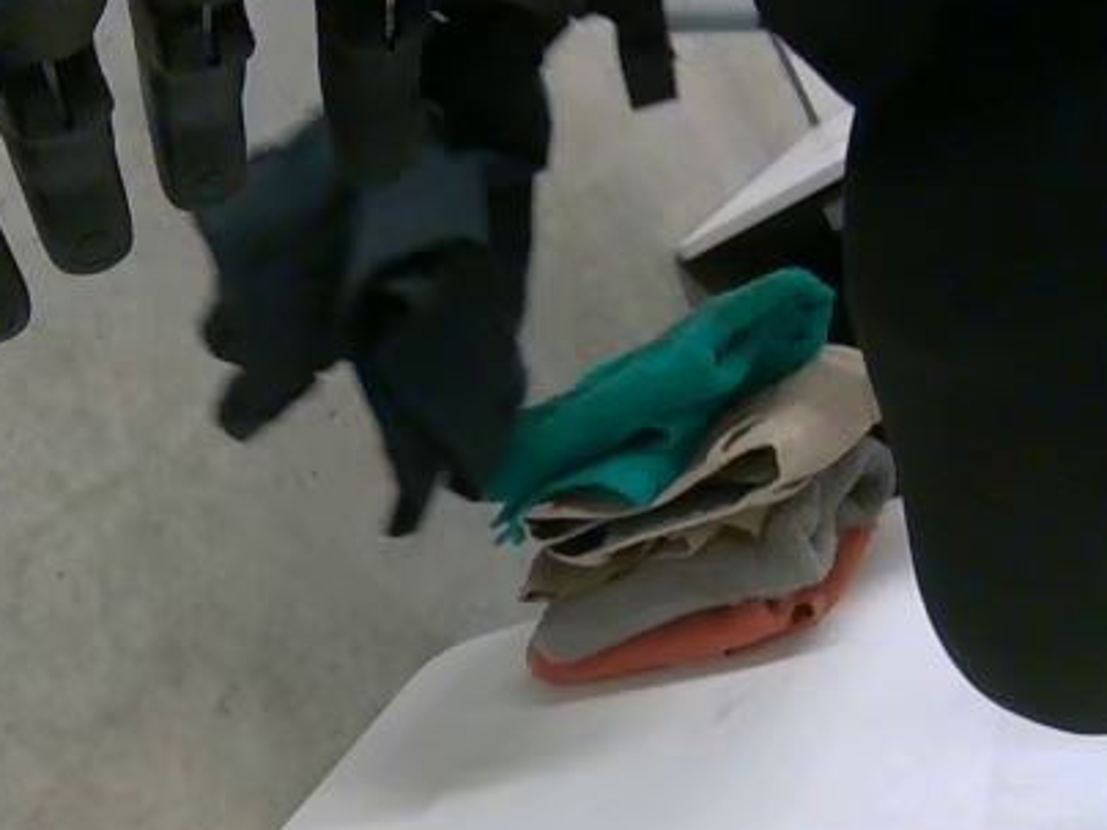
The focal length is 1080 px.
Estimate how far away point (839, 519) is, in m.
0.637
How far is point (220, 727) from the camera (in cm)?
84.4
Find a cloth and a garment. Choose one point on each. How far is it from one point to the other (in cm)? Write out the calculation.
Cloth: at (623, 434), depth ≈ 62.5 cm
Garment: at (768, 565), depth ≈ 59.5 cm
Gap in the image plane ≈ 10.7 cm
Depth gap = 62.5 − 59.5 = 3.0 cm
Distance = √(gap in the image plane² + depth gap²) = √(10.7² + 3.0²) = 11.1 cm
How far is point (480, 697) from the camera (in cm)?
85.9
